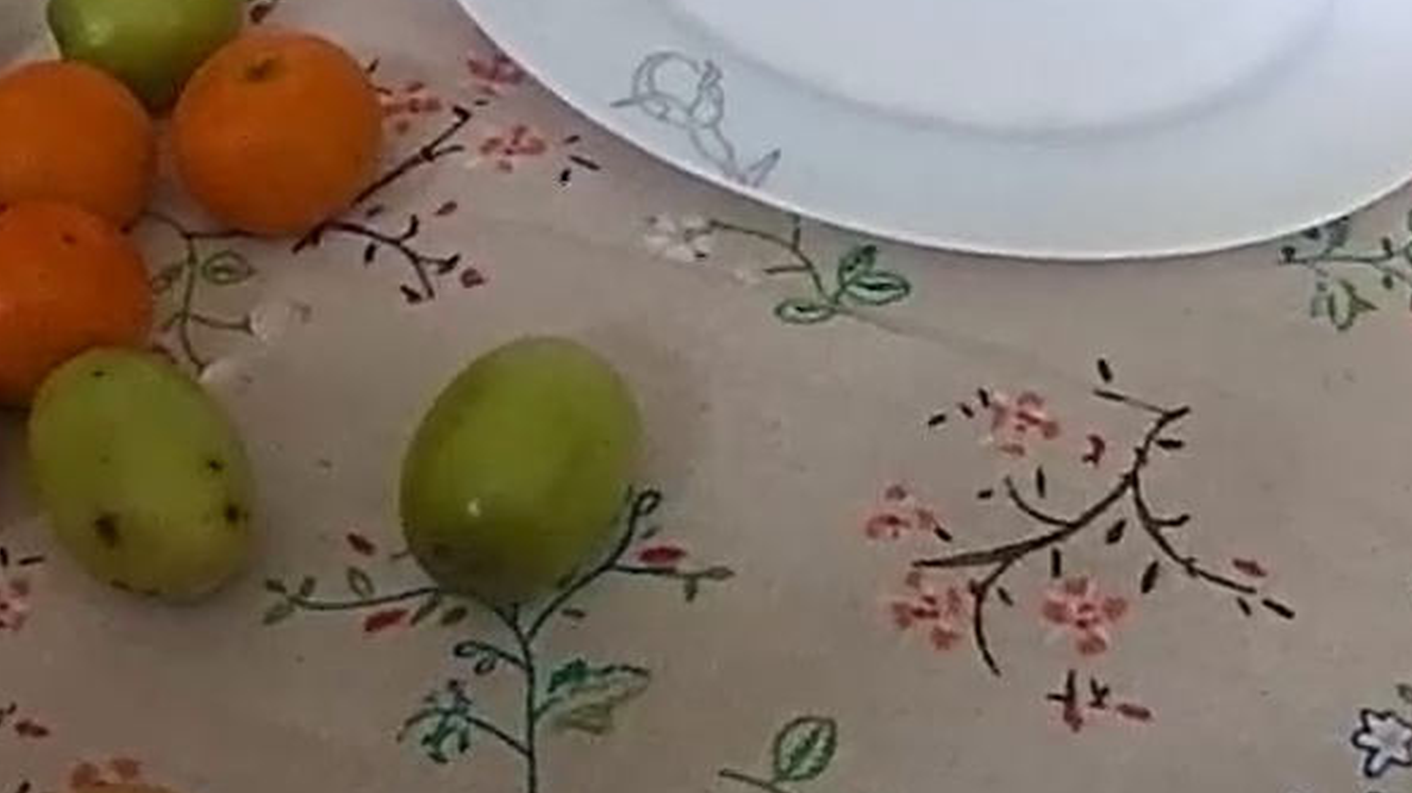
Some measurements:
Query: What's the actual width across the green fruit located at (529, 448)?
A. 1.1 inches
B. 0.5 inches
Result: A
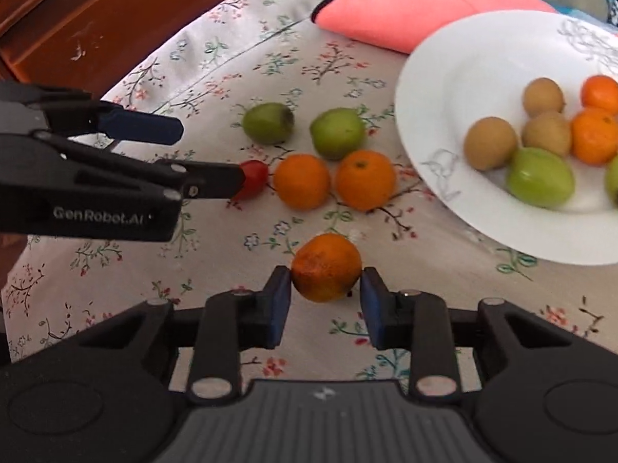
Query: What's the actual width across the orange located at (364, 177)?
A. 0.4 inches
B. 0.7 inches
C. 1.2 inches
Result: C
